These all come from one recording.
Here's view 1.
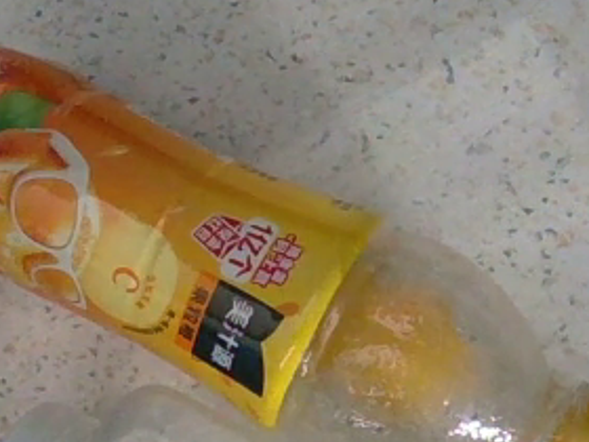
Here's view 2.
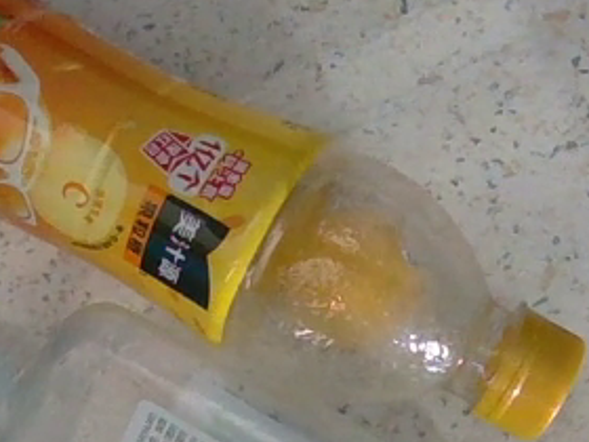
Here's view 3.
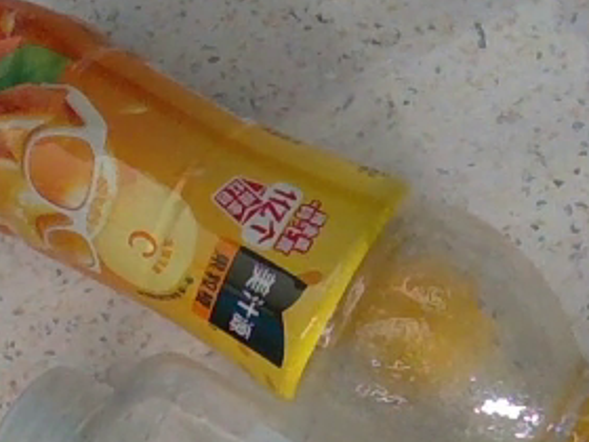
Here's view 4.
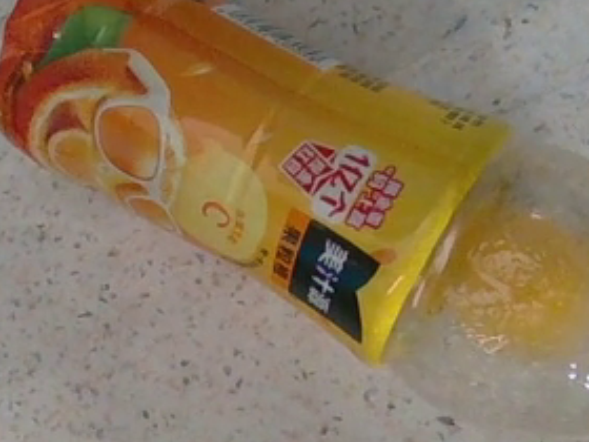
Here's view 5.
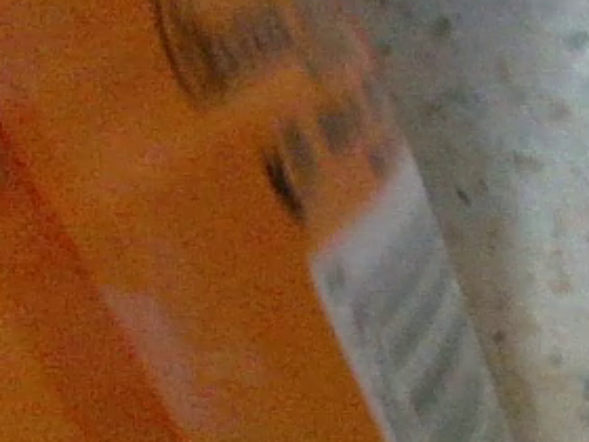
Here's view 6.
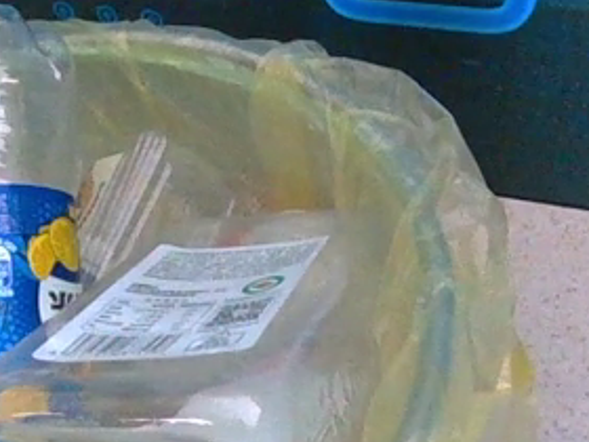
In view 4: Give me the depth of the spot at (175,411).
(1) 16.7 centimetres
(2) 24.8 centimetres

2

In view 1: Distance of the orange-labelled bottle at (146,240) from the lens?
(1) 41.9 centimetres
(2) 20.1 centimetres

2

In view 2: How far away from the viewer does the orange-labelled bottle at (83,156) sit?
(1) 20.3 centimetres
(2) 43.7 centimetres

1

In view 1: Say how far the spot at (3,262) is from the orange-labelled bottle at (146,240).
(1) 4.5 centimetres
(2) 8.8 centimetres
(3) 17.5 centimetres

1

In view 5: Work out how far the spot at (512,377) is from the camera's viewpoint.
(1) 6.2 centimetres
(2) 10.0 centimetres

2

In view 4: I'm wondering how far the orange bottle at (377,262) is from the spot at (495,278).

2.4 centimetres

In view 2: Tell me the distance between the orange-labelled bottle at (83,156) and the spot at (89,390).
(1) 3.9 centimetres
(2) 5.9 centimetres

2

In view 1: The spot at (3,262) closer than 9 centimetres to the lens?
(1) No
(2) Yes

1

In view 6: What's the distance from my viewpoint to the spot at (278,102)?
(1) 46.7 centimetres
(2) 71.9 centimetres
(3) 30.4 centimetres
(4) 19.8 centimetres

3

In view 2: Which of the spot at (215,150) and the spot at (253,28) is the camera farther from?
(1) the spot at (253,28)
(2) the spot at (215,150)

1

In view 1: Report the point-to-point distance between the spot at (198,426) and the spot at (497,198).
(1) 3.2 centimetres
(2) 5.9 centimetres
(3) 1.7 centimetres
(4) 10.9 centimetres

4

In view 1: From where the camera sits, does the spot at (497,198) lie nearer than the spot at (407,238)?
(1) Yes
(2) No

2

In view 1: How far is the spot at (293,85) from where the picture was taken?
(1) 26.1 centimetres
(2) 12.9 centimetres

1

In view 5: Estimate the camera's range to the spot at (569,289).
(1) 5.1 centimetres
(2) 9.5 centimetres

2

